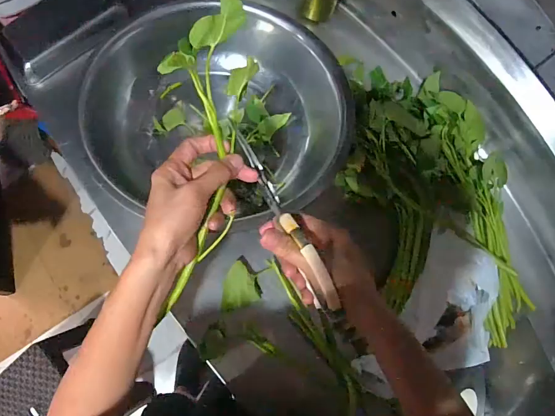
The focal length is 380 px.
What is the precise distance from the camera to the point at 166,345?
1.195m

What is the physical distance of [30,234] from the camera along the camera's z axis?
46.50 inches

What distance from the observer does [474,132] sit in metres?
0.667

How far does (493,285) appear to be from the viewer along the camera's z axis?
0.529m

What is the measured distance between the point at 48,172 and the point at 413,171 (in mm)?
1272

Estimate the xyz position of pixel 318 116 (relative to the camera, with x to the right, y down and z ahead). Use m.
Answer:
(0.066, -0.141, 0.574)

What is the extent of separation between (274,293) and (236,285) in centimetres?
5.5

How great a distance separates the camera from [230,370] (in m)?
0.500

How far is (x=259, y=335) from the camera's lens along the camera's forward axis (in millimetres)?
519

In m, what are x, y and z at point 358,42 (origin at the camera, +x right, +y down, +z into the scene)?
(0.180, -0.347, 0.739)

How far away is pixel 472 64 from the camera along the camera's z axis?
57.6cm

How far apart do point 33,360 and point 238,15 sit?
877mm

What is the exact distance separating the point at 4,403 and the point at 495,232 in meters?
1.117

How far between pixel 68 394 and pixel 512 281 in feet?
2.341

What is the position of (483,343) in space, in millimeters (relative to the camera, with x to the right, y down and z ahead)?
(367, 220, 563)

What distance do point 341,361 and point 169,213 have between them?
14.04 inches

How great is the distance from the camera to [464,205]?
0.591 m

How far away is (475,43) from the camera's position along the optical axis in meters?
0.564
